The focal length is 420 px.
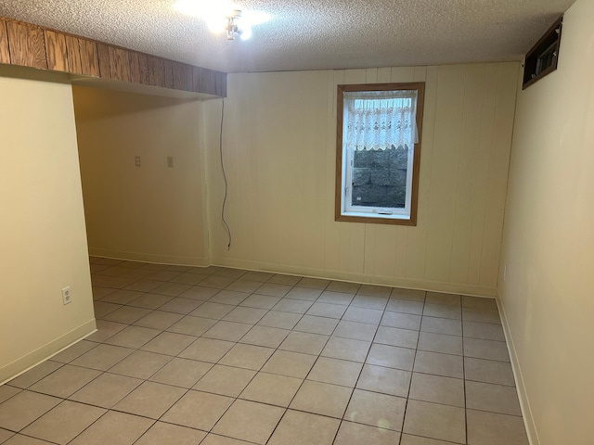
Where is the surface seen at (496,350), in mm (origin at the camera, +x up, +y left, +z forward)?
(-876, -1356, 2857)

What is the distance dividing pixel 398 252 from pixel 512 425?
2036 millimetres

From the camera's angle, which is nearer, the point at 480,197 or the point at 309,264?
the point at 480,197

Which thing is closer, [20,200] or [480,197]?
[20,200]

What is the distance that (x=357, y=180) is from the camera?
4.16m

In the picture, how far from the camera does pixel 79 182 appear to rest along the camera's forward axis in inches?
114

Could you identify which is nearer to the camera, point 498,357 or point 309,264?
point 498,357

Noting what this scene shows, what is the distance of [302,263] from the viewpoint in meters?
4.39

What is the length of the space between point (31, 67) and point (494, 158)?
3433mm

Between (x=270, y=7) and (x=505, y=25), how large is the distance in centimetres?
131

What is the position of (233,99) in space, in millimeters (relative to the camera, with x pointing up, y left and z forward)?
(1250, 646, 4262)

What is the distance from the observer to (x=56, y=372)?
2605 mm

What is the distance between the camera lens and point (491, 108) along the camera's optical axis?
352cm

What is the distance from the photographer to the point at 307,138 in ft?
13.4

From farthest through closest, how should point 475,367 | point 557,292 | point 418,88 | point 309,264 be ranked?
point 309,264 → point 418,88 → point 475,367 → point 557,292

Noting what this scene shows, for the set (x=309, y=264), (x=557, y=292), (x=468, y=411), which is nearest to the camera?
(x=557, y=292)

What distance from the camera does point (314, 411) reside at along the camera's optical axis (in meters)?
2.24

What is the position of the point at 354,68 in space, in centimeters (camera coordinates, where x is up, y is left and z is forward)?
(139, -51, 378)

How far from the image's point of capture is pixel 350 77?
3.84 m

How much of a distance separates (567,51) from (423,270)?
2410 mm

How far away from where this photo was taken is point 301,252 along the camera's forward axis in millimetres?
4363

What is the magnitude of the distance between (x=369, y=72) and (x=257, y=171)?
4.77 feet

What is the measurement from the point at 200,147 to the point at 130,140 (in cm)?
85
